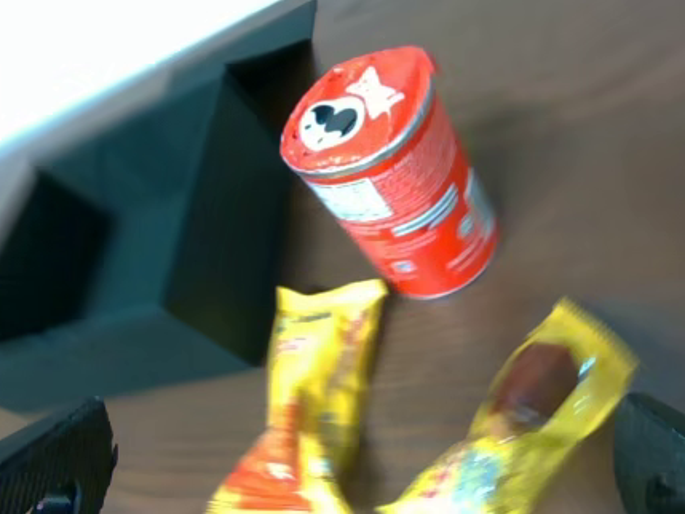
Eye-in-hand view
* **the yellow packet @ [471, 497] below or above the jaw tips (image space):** below
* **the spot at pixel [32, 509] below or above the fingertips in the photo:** below
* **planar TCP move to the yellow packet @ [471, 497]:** 4 cm to the right, then 8 cm down
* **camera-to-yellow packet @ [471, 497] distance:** 17 cm
